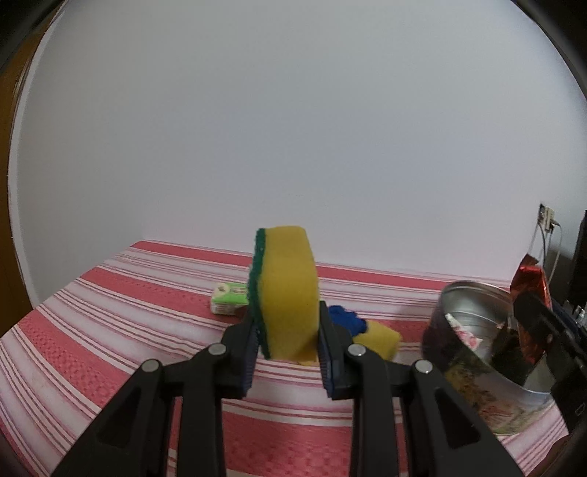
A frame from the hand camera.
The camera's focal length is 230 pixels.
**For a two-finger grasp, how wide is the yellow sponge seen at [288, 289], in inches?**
about 1.2 in

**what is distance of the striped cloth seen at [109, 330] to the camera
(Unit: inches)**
about 7.9 in

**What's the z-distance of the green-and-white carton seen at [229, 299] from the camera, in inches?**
about 10.7 in

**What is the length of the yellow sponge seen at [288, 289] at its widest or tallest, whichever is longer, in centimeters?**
about 7.0 cm

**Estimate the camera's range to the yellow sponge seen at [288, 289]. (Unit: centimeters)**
about 9.0 cm

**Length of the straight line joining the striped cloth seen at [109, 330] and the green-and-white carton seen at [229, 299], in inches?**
about 6.5 in

